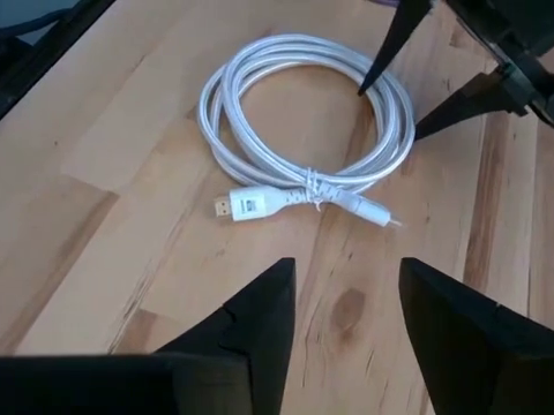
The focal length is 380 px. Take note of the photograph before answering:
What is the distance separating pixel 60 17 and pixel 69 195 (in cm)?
15.3

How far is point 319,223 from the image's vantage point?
236 mm

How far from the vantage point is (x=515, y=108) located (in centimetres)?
21.4

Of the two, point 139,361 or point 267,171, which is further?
point 267,171

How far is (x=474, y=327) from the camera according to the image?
0.203 feet

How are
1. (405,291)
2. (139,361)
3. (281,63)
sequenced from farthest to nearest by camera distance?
(281,63)
(405,291)
(139,361)

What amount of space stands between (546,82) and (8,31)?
353 mm

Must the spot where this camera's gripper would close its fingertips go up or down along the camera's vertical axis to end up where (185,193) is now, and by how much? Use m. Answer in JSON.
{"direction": "up", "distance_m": 0.028}

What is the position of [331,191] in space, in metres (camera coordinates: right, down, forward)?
(0.034, -0.009, 0.224)

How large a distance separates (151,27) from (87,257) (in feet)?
0.614

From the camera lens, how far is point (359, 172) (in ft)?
0.778

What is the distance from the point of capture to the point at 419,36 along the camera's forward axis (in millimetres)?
319

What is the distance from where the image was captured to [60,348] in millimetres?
199

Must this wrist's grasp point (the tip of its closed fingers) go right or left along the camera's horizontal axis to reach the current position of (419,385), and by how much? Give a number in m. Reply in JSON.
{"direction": "right", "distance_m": 0.055}

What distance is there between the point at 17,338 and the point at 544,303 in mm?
299

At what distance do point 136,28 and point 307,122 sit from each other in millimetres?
154

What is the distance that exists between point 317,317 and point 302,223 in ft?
0.192

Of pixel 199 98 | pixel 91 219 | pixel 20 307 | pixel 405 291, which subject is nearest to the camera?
pixel 405 291

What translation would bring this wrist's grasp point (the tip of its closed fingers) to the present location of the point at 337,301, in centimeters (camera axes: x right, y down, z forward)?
(1.3, 3.6, 10.8)

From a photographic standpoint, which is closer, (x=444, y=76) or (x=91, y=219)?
(x=91, y=219)

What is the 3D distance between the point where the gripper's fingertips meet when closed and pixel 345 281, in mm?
117

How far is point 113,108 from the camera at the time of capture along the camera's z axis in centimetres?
26.6

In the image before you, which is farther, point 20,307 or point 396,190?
point 396,190

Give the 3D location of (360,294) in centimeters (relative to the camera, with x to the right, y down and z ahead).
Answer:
(5.0, 5.2, 21.7)

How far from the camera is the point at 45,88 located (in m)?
0.270

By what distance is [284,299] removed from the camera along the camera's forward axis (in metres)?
0.083

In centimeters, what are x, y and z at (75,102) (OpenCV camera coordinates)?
(-13.4, -7.1, 26.6)
